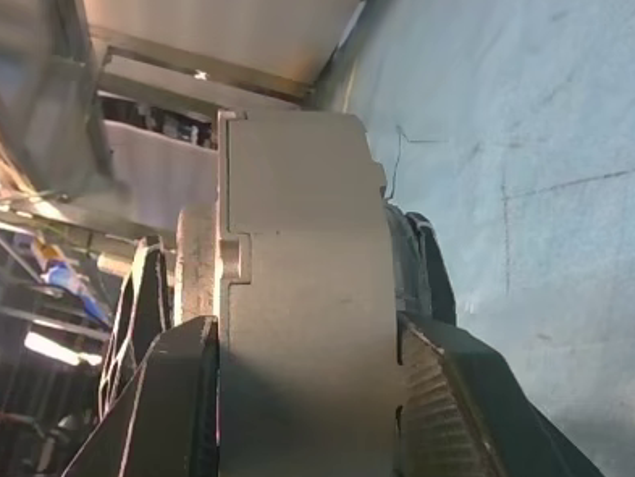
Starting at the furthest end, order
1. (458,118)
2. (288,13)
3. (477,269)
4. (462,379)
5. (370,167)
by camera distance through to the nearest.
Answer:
1. (288,13)
2. (458,118)
3. (477,269)
4. (370,167)
5. (462,379)

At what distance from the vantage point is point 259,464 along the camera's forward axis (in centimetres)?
9.0

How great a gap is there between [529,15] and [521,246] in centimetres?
12.6

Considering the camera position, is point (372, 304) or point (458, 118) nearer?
point (372, 304)

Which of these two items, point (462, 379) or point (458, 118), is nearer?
point (462, 379)

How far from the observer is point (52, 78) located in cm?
80.8

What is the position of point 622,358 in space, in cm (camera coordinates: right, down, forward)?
(8.6, 3.4, 19.3)

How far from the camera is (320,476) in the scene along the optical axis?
9.2cm

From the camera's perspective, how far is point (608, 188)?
222 millimetres

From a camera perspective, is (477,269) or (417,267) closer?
(417,267)

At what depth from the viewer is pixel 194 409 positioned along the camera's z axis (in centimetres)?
7.0

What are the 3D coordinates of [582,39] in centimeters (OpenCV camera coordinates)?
(10.2, -7.7, 26.7)

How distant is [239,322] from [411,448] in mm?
29

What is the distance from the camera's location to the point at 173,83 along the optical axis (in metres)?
0.97

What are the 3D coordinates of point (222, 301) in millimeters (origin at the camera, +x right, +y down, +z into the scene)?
(-13, 9, 89)

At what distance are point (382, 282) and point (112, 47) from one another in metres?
0.93

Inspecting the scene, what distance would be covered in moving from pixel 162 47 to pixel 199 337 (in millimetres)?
932

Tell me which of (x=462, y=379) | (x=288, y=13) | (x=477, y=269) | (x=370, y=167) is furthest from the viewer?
(x=288, y=13)

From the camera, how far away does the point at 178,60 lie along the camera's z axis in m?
0.95

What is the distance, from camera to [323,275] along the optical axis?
92mm

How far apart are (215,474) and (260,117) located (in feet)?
0.20

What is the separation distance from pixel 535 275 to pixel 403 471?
17.2cm

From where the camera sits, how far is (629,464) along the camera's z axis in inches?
7.00
